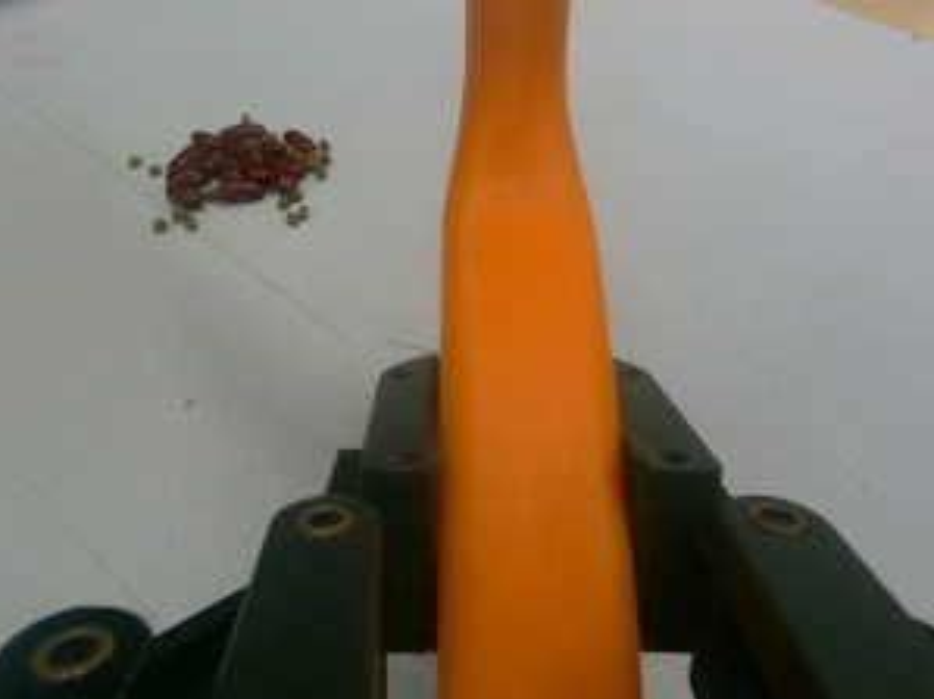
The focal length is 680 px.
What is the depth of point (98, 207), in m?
0.247
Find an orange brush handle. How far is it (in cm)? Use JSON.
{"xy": [538, 619], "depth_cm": 7.3}
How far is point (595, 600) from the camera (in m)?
0.074
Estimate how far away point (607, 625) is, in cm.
7.3
